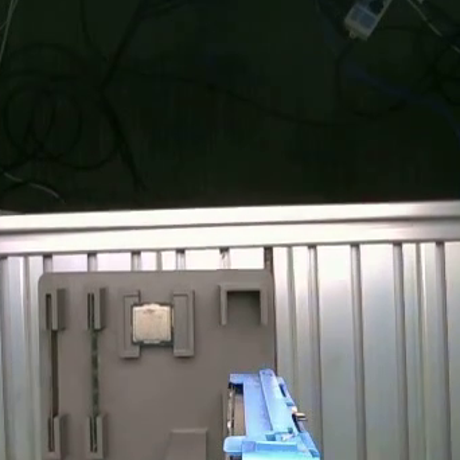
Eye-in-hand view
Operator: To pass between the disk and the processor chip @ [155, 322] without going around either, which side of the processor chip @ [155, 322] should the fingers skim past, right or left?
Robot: Right
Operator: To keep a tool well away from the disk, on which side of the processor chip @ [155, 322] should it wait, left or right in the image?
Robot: Left
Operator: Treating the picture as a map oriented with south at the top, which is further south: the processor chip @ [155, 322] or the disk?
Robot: The processor chip
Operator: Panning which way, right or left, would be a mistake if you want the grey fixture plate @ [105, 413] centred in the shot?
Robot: Right
